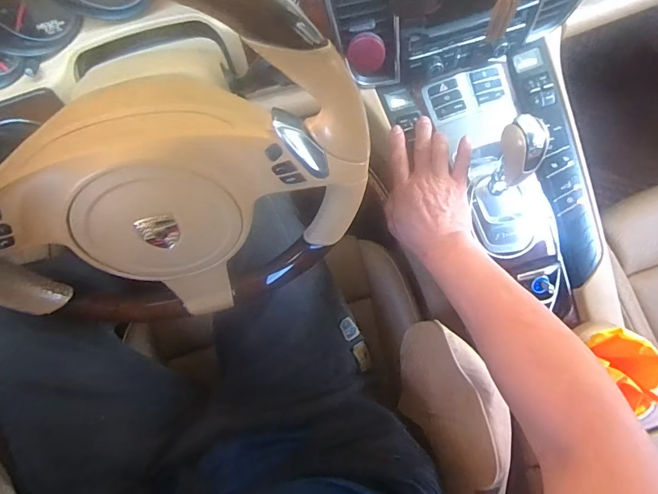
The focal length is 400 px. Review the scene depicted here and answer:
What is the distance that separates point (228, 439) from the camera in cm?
48.7

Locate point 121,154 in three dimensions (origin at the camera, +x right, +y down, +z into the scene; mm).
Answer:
(-147, -65, 283)

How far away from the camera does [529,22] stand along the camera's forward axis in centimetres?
50.3

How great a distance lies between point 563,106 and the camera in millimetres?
529

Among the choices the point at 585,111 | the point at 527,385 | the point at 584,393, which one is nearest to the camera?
the point at 584,393

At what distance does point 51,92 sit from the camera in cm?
43.2

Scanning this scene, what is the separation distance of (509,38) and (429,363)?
1.402 feet

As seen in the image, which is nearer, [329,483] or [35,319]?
[329,483]

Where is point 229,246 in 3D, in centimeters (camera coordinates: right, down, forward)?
(-9.1, 0.0, 36.8)

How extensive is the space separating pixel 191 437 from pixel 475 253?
411 mm

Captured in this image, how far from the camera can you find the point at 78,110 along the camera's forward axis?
330mm

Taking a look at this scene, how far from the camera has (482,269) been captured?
0.424 m

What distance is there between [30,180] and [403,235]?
375mm

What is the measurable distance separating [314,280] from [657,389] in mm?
416

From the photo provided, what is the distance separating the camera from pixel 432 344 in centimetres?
50.4

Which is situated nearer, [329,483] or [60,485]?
[329,483]

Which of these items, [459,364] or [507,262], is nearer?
[459,364]

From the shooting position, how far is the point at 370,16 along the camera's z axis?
445 millimetres

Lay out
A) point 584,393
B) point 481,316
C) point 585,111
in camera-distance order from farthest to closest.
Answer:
point 585,111, point 481,316, point 584,393

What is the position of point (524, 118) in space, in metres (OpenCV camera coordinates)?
(0.214, -0.140, 0.437)

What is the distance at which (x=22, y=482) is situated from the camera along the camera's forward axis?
0.467m

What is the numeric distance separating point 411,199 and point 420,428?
0.993 feet

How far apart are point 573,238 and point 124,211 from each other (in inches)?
20.75
